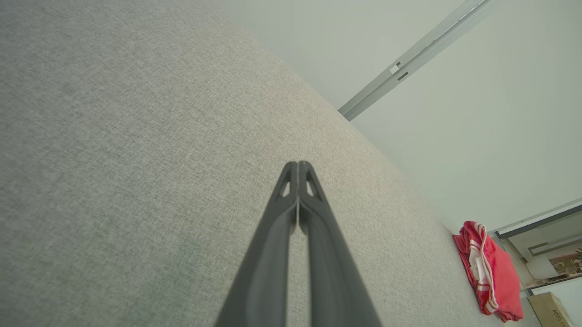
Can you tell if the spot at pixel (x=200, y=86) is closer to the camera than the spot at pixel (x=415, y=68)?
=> Yes
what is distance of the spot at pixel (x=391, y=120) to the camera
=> 81.6 cm
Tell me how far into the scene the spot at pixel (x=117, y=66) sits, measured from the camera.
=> 17.0 cm
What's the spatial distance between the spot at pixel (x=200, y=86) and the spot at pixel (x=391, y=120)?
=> 75.9 cm
